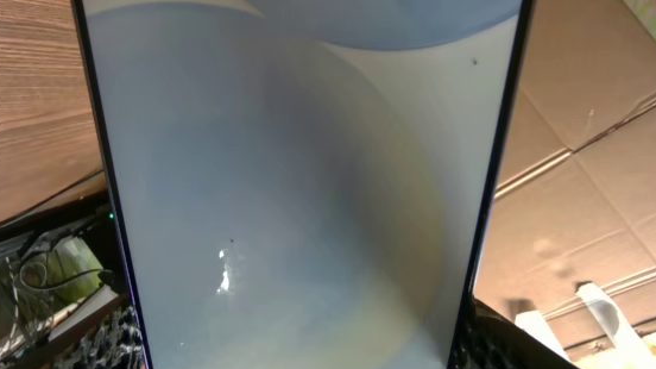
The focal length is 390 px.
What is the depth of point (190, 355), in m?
0.095
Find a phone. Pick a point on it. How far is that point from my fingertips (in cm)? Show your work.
Where the fingertips would meet: at (302, 313), depth ≈ 9.5 cm
Phone: at (303, 81), depth ≈ 7.0 cm
Ahead = object depth − fingertip depth = 7.0 − 9.5 = -2.5 cm
Right of the fingertips ≈ 0.0 cm
Down from the fingertips ≈ -5.1 cm
Distance = √(ahead² + right² + down²) = √((-2.5)² + 0.0² + (-5.1)²) = 5.7 cm
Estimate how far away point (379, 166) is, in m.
0.076
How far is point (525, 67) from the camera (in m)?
0.785
